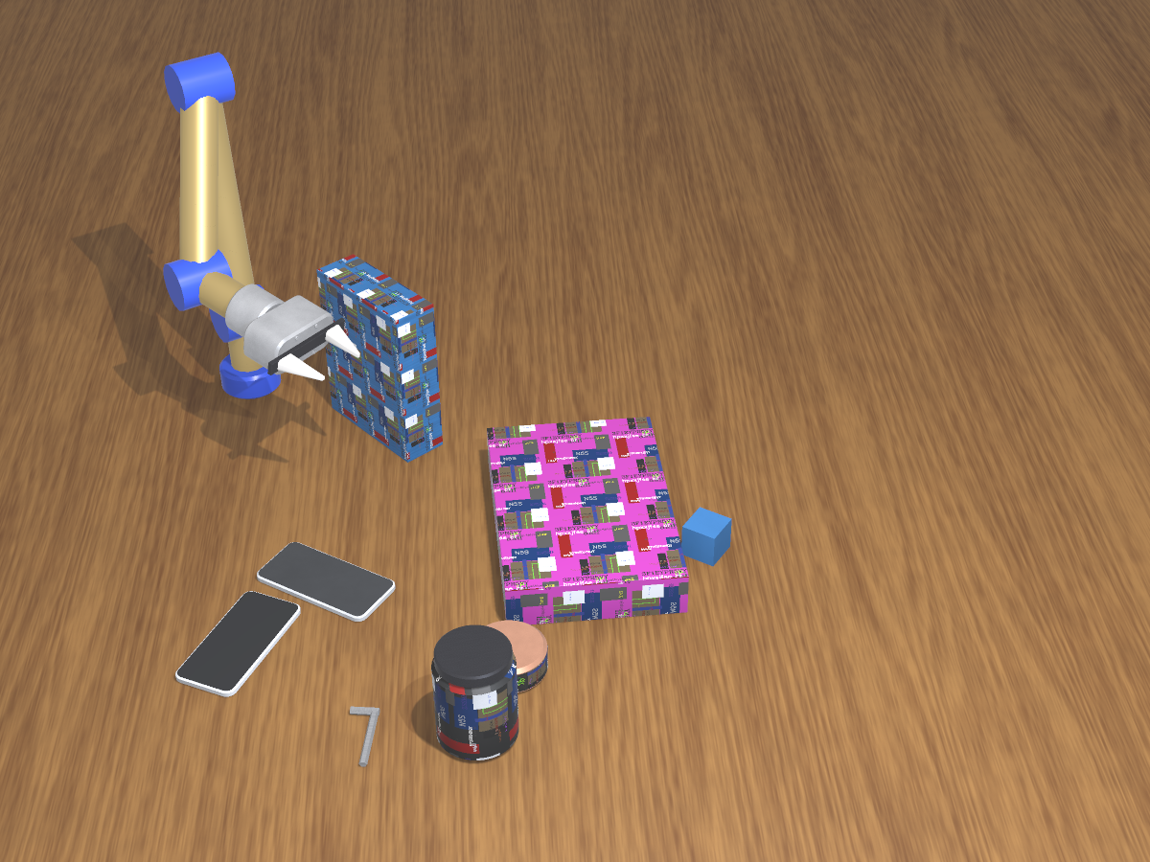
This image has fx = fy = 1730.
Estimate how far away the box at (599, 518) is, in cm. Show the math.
True span ≈ 20.5 cm
Edges: (495, 527), (673, 513)
Apparent span = √((673 − 495)² + (527 − 513)²) = 179 px
Distance = focal length × true span ÷ apparent span = 1730 × 20.5 ÷ 179 = 198.1 cm
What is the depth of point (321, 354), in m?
2.355
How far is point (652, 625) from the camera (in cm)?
191.3
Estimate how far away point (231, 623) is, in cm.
190.9
